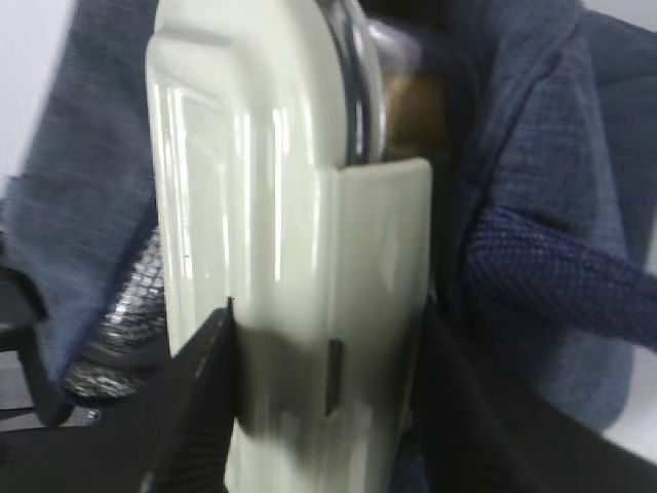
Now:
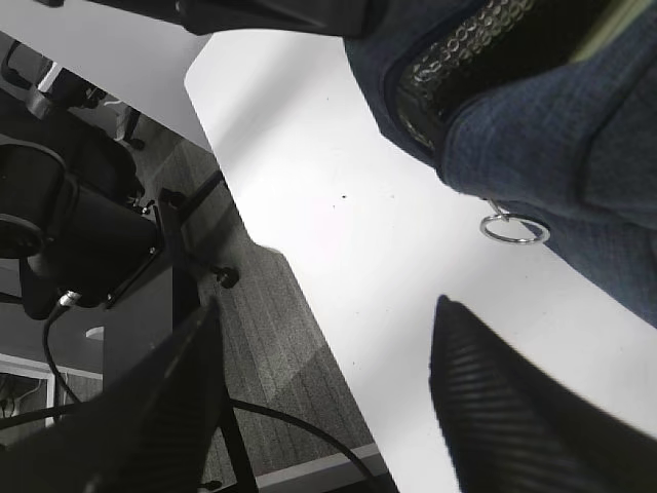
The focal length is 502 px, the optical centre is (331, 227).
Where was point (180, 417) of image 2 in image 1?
on the gripper
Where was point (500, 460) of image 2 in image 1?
on the gripper
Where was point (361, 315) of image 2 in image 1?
out of view
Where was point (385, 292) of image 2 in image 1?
out of view
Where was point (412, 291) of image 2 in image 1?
out of view
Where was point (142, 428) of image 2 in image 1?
on the gripper
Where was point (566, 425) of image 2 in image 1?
on the gripper
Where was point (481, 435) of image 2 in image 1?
on the gripper
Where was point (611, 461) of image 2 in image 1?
on the gripper
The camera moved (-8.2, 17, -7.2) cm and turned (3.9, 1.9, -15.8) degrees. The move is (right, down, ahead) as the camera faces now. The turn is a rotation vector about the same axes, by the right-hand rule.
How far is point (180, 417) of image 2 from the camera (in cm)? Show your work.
Match in image 1: it moves with the camera, so can't triangulate
Depth ≈ 8.8 cm
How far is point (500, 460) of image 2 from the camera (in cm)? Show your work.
Match in image 1: it moves with the camera, so can't triangulate
Depth ≈ 7.9 cm
